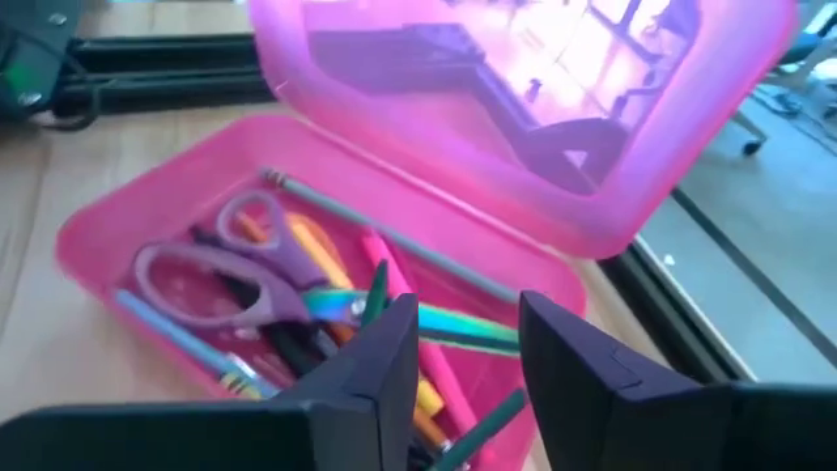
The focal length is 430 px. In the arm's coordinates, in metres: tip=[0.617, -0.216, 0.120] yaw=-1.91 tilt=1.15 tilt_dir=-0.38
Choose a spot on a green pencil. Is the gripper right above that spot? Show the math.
Green pencil: pixel (377, 289)
Where the gripper would land: (427, 443)
Offset right in the image ≈ -0.026 m
Offset up in the image ≈ 0.055 m
Image right, in the arm's axes = (cos(yaw), sin(yaw)) = (cos(-1.91), sin(-1.91)) = (-0.333, -0.943)
Image up, in the arm's axes = (-sin(yaw), cos(yaw)) = (0.943, -0.333)
Move = offset right * image right + offset up * image up = -0.026 * (-0.333, -0.943) + 0.055 * (0.943, -0.333) = (0.061, 0.006) m
Target = tip + move = (0.617, -0.216) + (0.061, 0.006) = (0.678, -0.210) m
Distance to move = sqrt(0.061^2 + 0.006^2) = 0.061 m
Lined up (within 0.02 m)? 0.061 >= 0.02, so no
